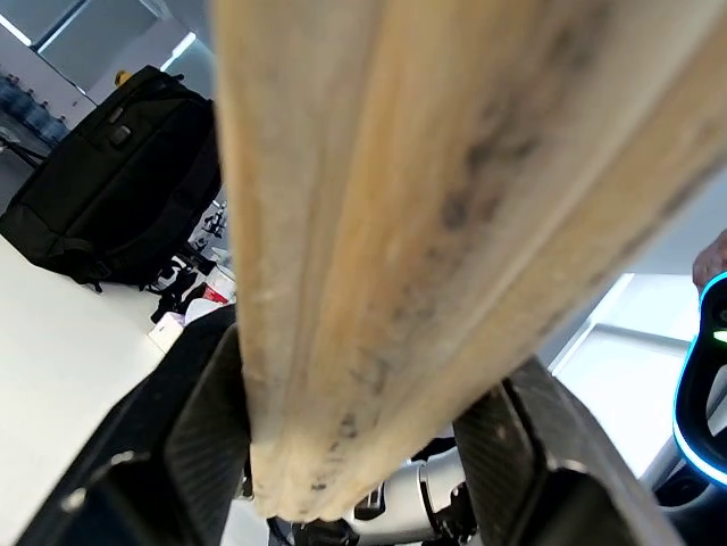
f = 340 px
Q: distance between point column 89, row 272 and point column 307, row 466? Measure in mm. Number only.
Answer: 838
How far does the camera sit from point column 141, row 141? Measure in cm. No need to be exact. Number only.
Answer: 65
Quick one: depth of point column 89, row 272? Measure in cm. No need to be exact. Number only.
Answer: 71
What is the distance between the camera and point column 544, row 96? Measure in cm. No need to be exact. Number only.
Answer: 3
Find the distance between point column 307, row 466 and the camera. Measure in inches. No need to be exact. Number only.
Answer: 3
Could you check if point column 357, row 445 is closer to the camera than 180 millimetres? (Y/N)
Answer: Y
